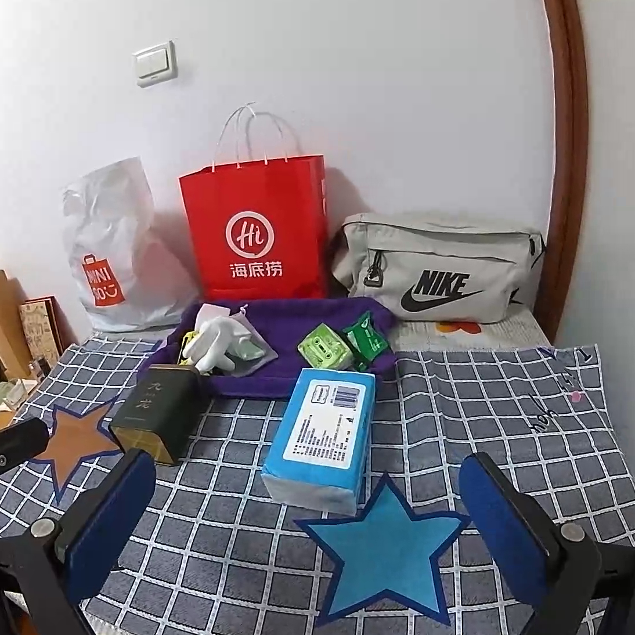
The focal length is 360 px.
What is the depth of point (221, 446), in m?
0.411
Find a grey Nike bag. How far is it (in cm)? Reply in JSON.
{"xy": [428, 265], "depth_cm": 55.0}
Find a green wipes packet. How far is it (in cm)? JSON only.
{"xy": [324, 349], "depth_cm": 49.9}
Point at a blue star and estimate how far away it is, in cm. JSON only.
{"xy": [386, 551], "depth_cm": 29.0}
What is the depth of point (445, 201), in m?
0.617
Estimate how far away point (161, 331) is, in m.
0.646
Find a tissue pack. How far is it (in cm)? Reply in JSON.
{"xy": [315, 462], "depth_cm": 32.1}
